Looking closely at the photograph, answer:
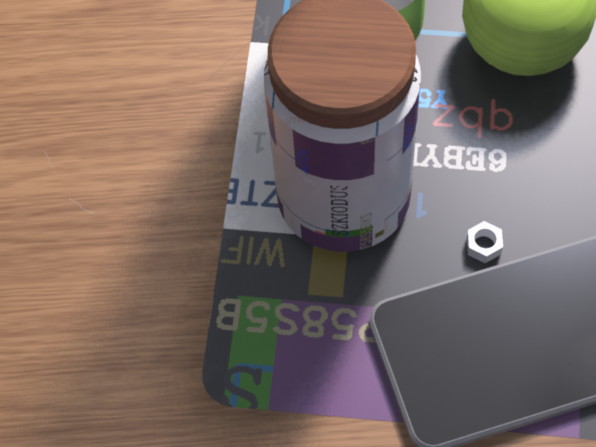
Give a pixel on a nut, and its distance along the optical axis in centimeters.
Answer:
(489,232), 62.6 centimeters

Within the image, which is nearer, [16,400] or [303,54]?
[303,54]

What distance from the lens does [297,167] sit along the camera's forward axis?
1.843 feet

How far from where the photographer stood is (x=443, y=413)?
1.910 feet

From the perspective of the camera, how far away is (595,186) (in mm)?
640

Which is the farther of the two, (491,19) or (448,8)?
(448,8)

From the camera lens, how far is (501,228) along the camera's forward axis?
0.632 metres

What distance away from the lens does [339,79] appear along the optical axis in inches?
20.49

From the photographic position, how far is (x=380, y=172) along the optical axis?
1.840 feet

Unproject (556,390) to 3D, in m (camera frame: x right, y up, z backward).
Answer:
(0.117, -0.076, -0.585)

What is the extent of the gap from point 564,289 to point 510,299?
26mm

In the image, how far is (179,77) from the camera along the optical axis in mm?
679

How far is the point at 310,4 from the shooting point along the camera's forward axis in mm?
538

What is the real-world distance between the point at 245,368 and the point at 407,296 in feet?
0.273

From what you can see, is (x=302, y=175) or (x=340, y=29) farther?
(x=302, y=175)

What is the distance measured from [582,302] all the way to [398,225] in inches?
3.71

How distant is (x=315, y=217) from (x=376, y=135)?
0.077 m

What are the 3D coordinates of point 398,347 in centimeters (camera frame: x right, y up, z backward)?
(4.6, -5.7, -59.7)
